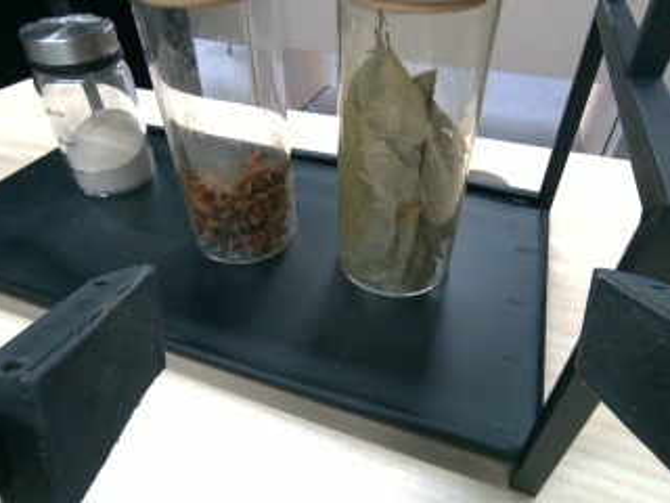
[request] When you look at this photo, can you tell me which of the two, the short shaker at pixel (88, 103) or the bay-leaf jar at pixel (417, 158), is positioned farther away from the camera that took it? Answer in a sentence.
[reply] The short shaker is the more distant one.
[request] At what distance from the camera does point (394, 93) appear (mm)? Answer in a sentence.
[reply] Its depth is about 182 mm.
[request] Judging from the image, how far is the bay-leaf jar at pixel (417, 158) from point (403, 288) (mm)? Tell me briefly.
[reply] Just about 77 mm.
